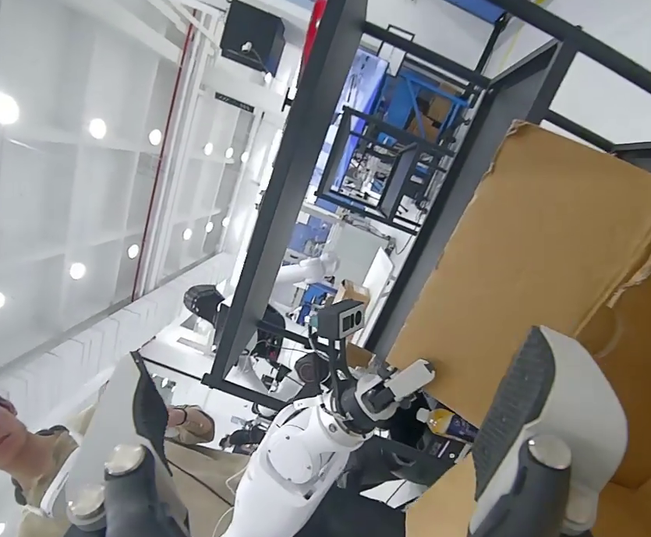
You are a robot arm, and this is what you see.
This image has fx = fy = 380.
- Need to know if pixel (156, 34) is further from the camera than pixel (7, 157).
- Yes
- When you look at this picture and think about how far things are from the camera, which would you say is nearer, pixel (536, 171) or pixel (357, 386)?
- Pixel (536, 171)
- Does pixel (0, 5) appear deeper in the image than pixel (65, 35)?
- No
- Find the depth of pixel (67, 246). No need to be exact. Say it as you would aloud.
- Three hundred ninety-nine centimetres
